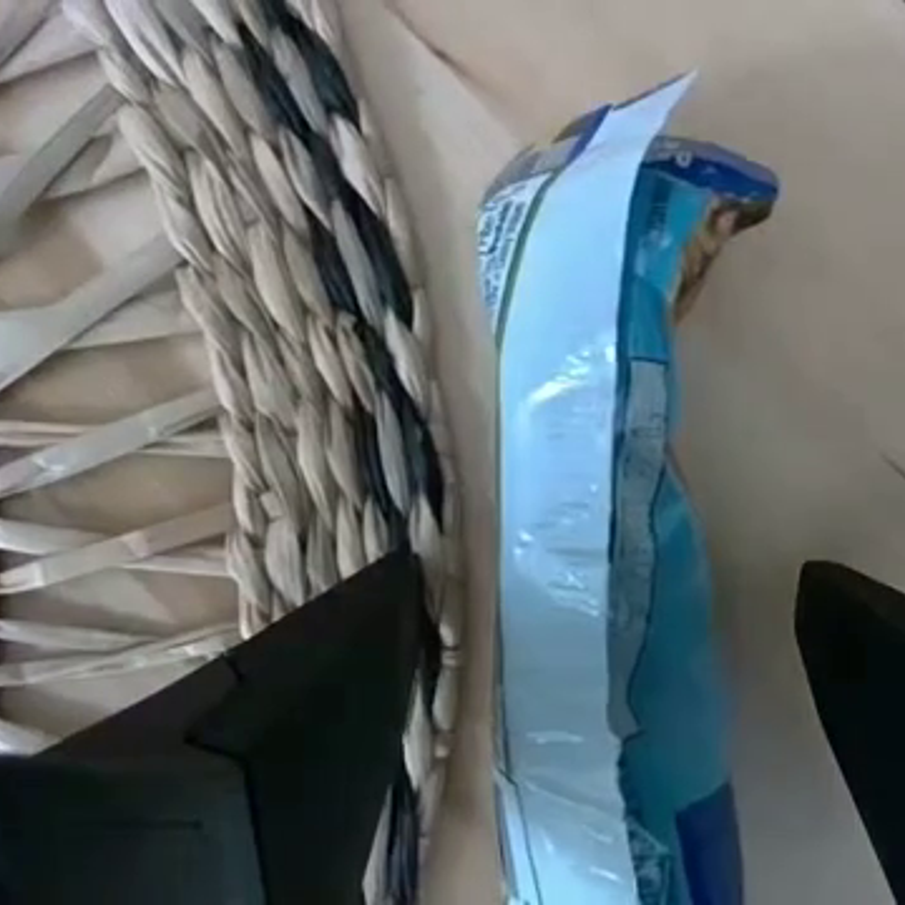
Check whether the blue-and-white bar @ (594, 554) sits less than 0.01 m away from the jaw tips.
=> No
